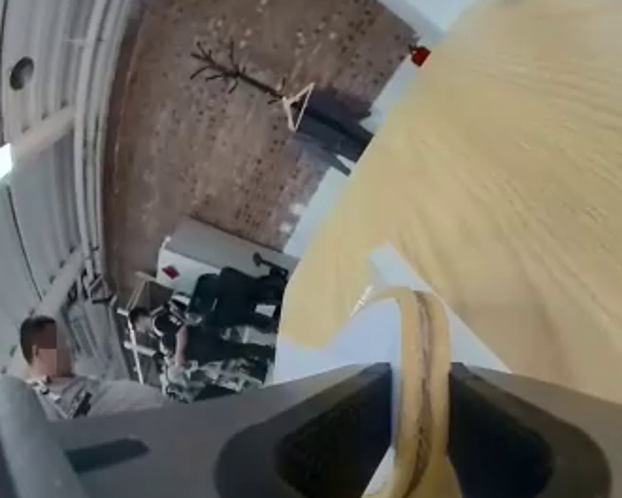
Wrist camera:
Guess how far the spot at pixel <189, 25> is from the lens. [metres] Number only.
1.98
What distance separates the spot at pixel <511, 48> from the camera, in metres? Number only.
0.15
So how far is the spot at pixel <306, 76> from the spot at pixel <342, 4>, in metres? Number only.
0.62
